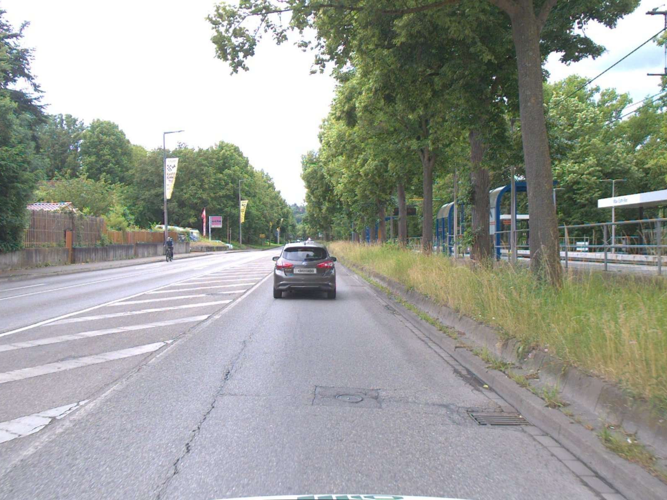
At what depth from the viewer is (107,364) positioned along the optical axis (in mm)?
7911

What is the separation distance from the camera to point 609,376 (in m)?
5.98

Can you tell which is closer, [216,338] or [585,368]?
[585,368]

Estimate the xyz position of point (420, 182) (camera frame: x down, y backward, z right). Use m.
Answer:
(-3.11, -32.71, 4.22)

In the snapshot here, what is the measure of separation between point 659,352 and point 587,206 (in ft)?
170

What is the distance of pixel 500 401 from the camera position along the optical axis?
22.2 feet

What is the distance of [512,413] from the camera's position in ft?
20.9

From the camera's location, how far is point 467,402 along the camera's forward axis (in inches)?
263

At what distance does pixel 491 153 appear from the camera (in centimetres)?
1641

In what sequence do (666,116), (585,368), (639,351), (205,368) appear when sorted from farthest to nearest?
(666,116)
(205,368)
(585,368)
(639,351)

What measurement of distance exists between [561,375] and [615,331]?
3.47 feet

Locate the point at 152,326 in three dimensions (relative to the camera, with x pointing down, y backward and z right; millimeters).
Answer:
(1276, -11769, -3183)

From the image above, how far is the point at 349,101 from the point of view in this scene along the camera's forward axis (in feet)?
68.7

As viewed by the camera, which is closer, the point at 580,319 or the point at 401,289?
the point at 580,319

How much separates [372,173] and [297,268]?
47.8 feet

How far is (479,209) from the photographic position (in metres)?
19.2

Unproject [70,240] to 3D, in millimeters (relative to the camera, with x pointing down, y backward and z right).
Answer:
(-547, -38524, -15222)

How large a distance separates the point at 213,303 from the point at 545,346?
33.8 feet

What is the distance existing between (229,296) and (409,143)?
13.7m

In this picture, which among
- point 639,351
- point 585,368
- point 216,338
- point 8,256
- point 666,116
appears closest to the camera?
point 639,351

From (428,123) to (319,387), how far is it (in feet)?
69.7

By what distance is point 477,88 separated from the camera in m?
15.7

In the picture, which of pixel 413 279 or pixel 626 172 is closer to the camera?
pixel 413 279
